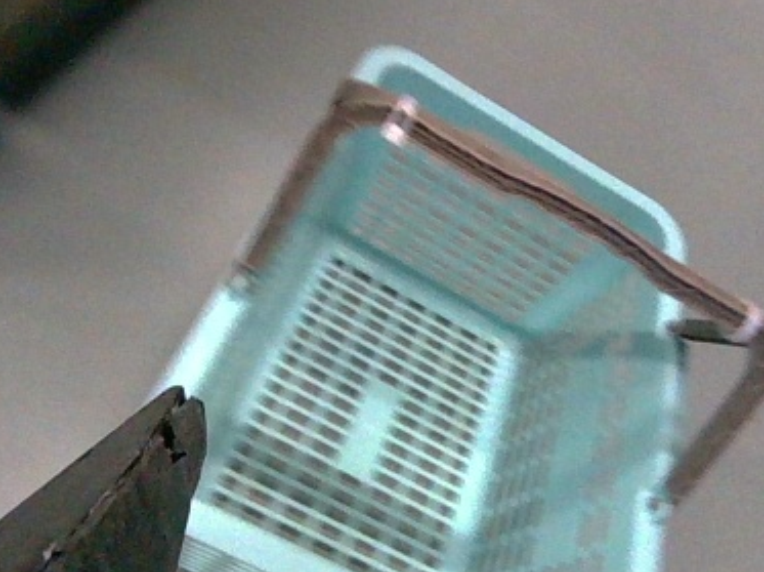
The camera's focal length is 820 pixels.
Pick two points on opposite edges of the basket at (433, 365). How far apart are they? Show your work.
Actual size ≈ 28.8 cm
Edge pixels: (230, 280), (687, 489)
Size in pixels = √((687 − 230)² + (489 − 280)²) = 503 px
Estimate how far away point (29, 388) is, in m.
0.586
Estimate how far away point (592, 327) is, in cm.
68.4
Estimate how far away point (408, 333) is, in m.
0.728
